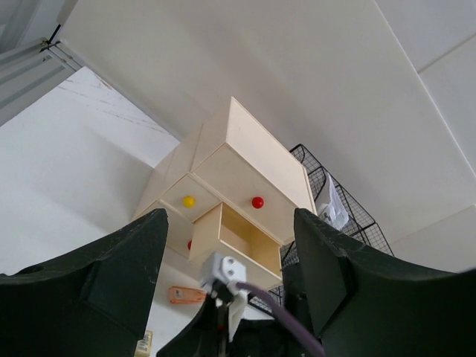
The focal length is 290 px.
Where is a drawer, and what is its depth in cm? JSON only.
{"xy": [240, 242], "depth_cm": 55.7}
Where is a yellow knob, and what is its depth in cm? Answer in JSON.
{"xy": [189, 201], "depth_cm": 46.7}
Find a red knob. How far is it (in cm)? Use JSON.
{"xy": [258, 202], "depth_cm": 46.3}
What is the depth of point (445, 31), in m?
0.648
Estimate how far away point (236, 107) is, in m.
0.520
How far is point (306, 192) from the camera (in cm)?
54.8
